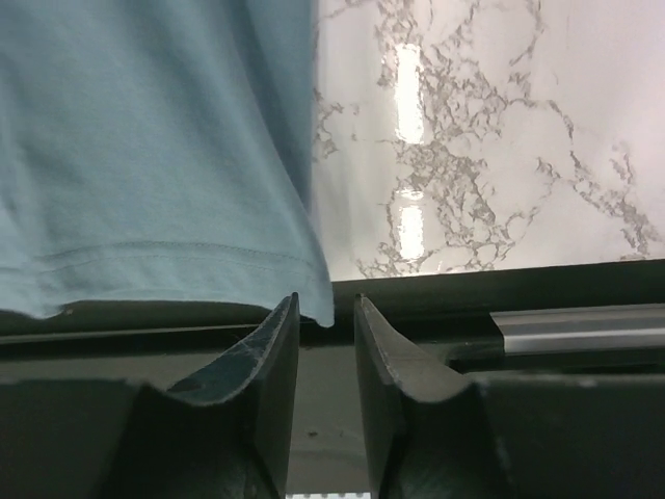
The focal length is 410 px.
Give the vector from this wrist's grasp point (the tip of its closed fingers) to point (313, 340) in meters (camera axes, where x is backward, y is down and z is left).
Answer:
(-0.052, 0.024, 0.007)

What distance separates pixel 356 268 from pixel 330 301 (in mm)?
19

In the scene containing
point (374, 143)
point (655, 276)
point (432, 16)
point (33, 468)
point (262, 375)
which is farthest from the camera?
point (655, 276)

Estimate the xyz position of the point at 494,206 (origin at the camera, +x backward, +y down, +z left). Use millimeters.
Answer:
(-165, -18, -67)

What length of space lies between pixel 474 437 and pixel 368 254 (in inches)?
5.59

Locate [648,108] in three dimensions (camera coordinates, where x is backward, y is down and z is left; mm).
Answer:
(-146, -51, -115)

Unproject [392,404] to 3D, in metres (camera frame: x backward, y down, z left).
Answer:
(-0.061, 0.023, -0.009)

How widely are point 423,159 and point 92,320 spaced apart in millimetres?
178

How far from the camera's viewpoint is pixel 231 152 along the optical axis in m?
0.15

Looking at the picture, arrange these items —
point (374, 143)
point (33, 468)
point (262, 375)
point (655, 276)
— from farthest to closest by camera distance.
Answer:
point (655, 276)
point (374, 143)
point (262, 375)
point (33, 468)

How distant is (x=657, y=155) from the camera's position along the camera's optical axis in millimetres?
153

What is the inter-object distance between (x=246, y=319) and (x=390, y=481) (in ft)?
0.46

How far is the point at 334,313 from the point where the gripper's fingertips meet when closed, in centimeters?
2.9

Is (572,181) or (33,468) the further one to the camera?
(572,181)

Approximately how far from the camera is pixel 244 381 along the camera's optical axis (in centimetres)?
7.7

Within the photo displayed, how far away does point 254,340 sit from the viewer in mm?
102

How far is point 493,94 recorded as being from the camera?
14.6cm

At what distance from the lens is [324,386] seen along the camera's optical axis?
21.1cm

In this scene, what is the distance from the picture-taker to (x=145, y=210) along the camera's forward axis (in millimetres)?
166

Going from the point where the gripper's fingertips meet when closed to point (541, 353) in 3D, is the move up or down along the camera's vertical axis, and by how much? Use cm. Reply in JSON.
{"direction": "down", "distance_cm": 2.9}

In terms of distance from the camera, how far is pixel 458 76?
0.14 meters

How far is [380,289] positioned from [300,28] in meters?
0.11

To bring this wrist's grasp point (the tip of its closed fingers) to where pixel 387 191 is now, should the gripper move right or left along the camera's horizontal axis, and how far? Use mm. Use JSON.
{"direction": "right", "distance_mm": 25}

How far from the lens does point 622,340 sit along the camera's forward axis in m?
0.19

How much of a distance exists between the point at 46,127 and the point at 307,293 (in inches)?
4.75

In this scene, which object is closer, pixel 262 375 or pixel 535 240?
pixel 262 375

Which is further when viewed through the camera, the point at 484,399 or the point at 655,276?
the point at 655,276
